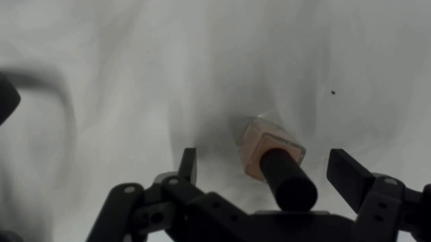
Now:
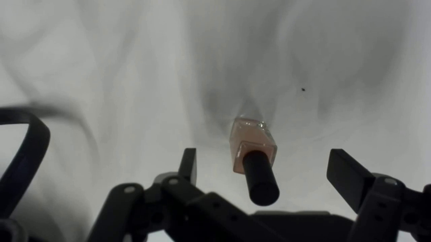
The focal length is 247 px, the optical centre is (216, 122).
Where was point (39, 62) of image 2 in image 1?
[29, 19]
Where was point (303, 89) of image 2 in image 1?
[333, 92]
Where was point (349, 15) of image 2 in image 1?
[390, 14]
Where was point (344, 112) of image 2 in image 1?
[376, 128]
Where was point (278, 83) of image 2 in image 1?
[304, 82]
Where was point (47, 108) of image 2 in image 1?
[26, 76]
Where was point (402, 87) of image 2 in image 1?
out of view
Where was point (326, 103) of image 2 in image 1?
[356, 113]
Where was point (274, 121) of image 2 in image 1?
[294, 128]
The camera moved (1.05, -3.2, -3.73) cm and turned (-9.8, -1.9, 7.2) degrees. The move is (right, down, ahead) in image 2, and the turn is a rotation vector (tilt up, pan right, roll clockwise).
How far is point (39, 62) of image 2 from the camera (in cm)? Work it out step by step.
Match in image 1: (29, 19)
Lens distortion: small
With the camera's turn undone = (29, 19) rotated by (9.8, 1.9, -7.2) degrees = (12, -5)
Shift in y = -5 − 62 = -67 px
Pixels from centre = -5 − 122 = -127 px
Depth = (focal length × move down − pixels from centre × move ahead) ÷ shift = (247 × (-3.2) − (-127) × (-3.73)) ÷ (-67) = (-790.4 − 473.71) ÷ (-67) = -1264.11 ÷ (-67) = 18.9 cm
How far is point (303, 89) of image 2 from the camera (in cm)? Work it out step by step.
Match in image 1: (333, 92)
Lens distortion: small
With the camera's turn undone = (333, 92) rotated by (9.8, 1.9, -7.2) degrees = (341, 31)
Shift in y = 31 − 89 = -58 px
Pixels from centre = 31 − 122 = -91 px
Depth = (focal length × move down − pixels from centre × move ahead) ÷ shift = (247 × (-3.2) − (-91) × (-3.73)) ÷ (-58) = (-790.4 − 339.43) ÷ (-58) = -1129.83 ÷ (-58) = 19.5 cm
